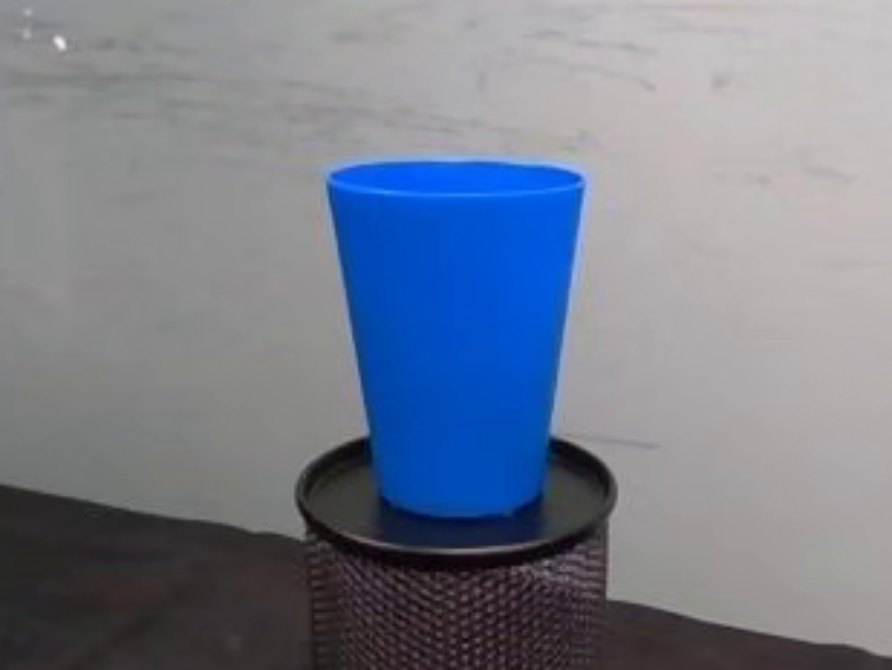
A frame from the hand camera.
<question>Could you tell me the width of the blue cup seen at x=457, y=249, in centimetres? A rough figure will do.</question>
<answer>About 5 cm.</answer>
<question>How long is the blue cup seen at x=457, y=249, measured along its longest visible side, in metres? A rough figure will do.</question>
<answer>About 0.09 m.</answer>
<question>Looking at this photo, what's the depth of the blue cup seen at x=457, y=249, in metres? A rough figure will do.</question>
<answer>About 0.25 m.</answer>
